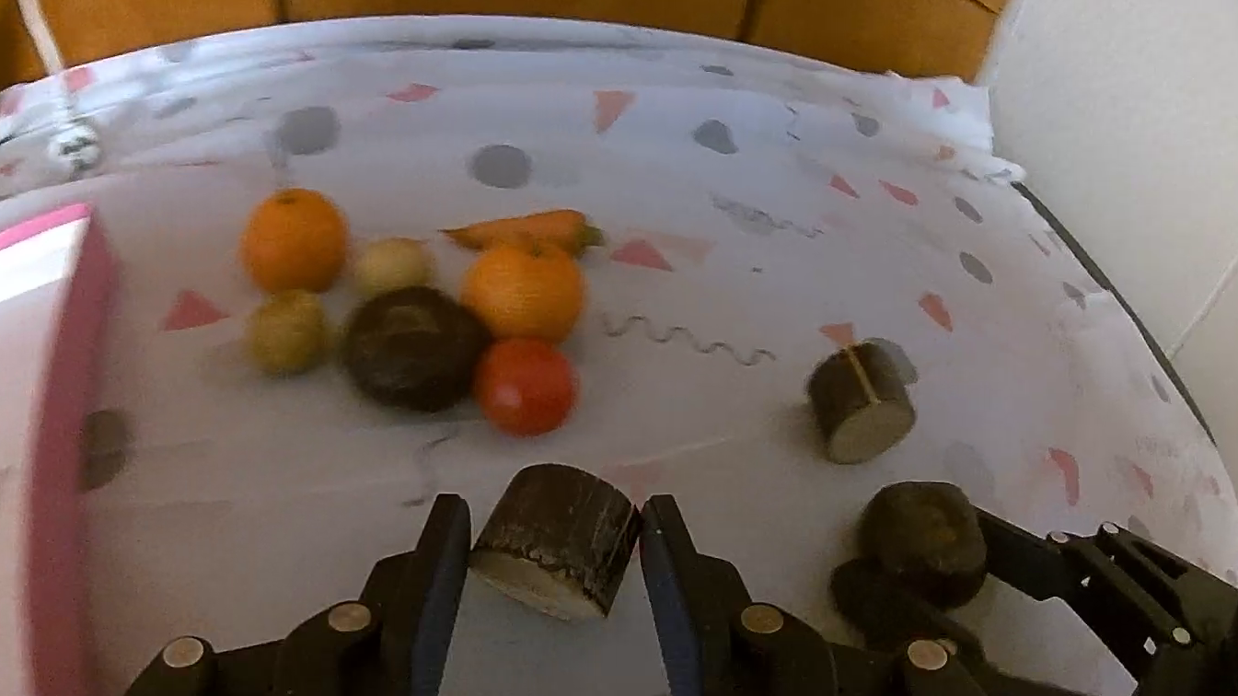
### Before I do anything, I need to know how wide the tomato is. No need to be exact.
1 inch.

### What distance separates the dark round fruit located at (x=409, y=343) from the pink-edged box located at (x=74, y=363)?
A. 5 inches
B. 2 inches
A

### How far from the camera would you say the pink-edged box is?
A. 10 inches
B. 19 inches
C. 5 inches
C

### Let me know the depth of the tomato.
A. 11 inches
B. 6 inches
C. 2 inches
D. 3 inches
B

